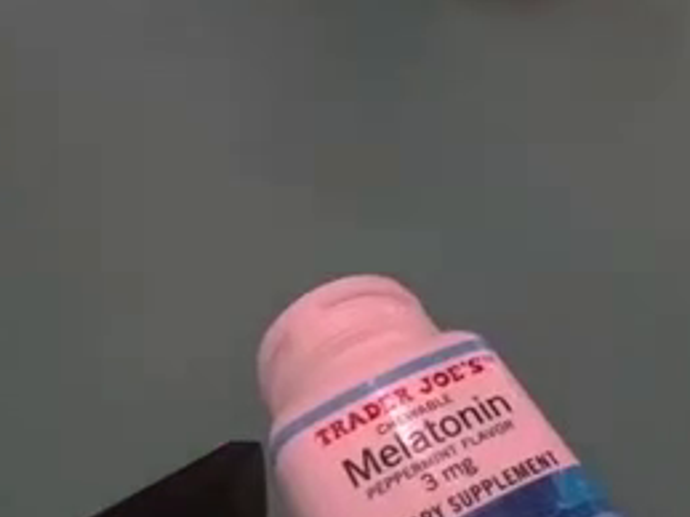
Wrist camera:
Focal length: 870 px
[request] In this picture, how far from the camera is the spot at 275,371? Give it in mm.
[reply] About 177 mm
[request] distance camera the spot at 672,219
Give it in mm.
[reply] About 238 mm
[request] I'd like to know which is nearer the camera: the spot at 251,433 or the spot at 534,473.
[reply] The spot at 534,473
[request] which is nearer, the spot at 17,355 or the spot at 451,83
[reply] The spot at 17,355
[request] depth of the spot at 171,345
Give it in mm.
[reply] About 228 mm
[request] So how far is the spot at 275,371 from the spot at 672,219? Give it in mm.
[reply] About 128 mm
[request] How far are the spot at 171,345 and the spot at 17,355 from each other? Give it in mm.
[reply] About 40 mm
